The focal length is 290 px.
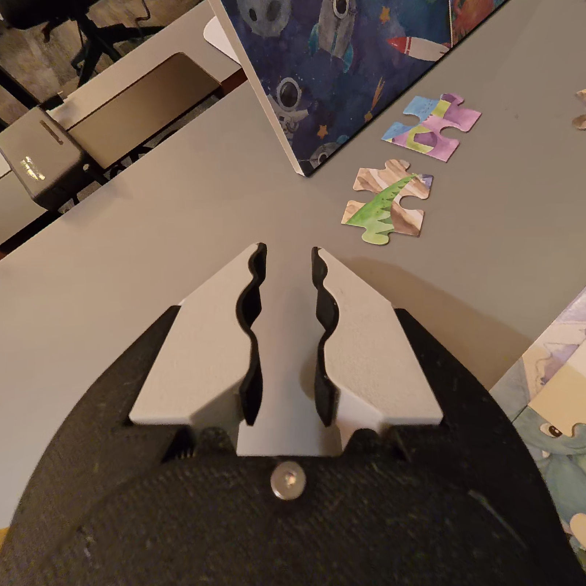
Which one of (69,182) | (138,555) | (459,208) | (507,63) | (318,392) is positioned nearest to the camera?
(138,555)

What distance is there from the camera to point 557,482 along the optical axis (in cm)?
12.0

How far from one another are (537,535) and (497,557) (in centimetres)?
1.1

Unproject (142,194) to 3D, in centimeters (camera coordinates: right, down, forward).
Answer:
(-12.6, -8.3, 24.1)

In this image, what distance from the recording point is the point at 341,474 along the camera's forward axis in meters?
0.053

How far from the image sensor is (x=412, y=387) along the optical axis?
0.072 meters

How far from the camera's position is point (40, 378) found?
7.87 inches

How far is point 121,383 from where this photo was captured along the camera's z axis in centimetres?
7.2

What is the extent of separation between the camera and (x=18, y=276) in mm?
241

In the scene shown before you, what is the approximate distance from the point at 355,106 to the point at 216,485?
22.1 cm

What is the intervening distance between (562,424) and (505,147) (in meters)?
0.153

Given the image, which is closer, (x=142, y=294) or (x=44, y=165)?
(x=142, y=294)

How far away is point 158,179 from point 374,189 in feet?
0.581

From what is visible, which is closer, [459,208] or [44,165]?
[459,208]

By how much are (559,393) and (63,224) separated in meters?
0.351

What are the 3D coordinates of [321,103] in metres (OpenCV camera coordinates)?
(0.017, -0.120, 0.178)

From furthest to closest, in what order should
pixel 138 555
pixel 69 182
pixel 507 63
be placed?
pixel 69 182 → pixel 507 63 → pixel 138 555

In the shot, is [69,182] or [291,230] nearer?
[291,230]

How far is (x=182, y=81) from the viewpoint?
0.942 ft

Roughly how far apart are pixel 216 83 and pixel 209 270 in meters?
0.201

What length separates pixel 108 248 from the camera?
22.7 cm

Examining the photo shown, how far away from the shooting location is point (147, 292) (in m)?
0.204

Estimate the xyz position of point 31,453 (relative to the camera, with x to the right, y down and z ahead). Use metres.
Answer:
(-0.157, 0.095, 0.182)
